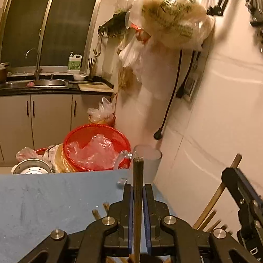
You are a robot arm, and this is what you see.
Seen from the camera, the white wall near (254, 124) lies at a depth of 316 millimetres.
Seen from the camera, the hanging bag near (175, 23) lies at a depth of 380 millimetres.
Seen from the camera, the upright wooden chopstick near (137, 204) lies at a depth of 106 millimetres.
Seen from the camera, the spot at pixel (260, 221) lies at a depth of 80 millimetres.
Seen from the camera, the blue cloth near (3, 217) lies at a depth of 269 millimetres.
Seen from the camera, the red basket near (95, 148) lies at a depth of 714 millimetres.
